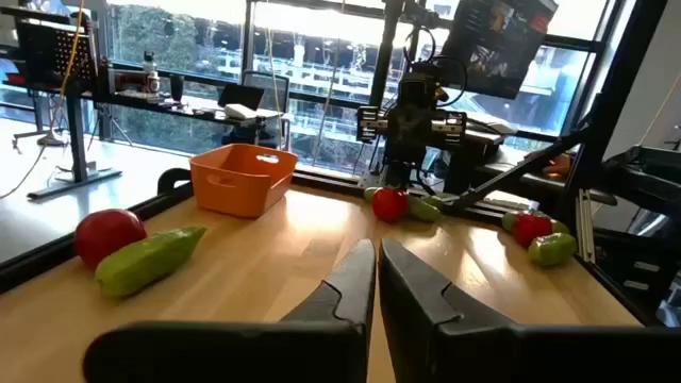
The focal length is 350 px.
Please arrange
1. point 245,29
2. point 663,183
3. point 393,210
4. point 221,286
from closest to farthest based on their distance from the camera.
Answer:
1. point 221,286
2. point 393,210
3. point 663,183
4. point 245,29

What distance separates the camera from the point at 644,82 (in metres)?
2.409

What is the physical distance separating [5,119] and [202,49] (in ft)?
7.496

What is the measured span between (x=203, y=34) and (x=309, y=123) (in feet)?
4.220

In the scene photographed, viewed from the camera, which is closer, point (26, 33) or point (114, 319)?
point (114, 319)

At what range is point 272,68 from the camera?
126.57 inches

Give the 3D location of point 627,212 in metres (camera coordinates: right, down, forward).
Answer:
(1.974, 0.114, 2.372)

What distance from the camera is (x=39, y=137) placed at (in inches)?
131.73

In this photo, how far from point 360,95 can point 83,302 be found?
123.96 inches

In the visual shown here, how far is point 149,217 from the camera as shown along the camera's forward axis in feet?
1.694

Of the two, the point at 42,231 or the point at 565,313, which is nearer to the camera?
the point at 565,313

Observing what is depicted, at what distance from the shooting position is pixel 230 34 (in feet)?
10.534

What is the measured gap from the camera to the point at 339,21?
306.4cm

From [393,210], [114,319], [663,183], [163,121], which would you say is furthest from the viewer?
[163,121]

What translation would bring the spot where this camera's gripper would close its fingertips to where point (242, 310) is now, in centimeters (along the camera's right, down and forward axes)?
(-11.6, 10.0, 25.0)

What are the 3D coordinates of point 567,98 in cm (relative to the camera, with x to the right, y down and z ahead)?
(200.3, -87.1, 305.1)

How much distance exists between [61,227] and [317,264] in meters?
2.383

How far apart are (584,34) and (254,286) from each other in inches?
141.06

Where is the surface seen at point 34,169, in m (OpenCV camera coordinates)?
(-2.541, -0.216, 2.804)

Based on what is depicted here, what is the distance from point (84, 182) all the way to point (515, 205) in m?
3.182

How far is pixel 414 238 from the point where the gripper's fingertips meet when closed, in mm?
504

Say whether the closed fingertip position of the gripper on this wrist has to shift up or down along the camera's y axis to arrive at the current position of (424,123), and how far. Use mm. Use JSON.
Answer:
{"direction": "up", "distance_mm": 135}

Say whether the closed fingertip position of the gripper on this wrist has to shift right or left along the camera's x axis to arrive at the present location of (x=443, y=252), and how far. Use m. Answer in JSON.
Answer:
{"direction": "right", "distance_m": 0.153}

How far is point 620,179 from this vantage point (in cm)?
78.6

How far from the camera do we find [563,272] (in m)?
0.564

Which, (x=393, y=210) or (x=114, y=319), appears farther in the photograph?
(x=393, y=210)

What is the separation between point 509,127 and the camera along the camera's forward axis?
1.123 metres
